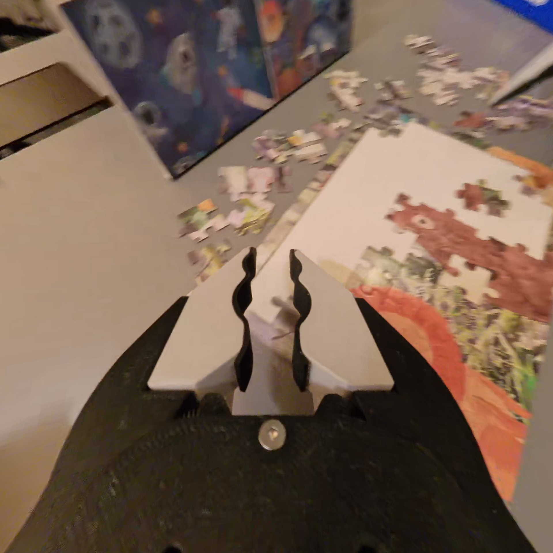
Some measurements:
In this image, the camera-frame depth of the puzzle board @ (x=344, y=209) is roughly 21 cm.
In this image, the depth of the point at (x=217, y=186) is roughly 22 cm.
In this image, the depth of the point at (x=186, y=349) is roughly 7 cm.
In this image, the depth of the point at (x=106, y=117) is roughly 25 cm.
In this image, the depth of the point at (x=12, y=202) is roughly 21 cm.
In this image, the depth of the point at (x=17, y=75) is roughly 27 cm.
